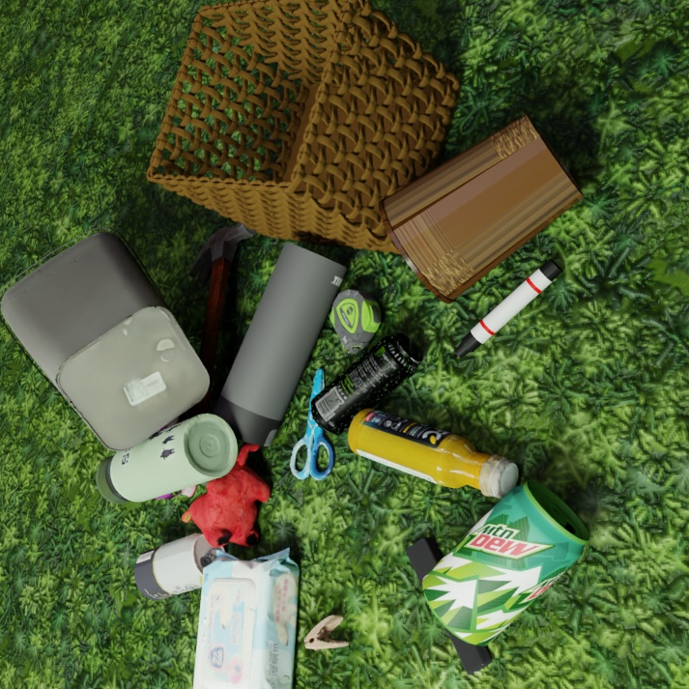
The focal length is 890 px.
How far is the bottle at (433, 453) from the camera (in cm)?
91.4
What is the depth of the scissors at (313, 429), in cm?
105.7
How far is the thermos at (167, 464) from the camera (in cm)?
109.2
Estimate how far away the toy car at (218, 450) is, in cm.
113.7
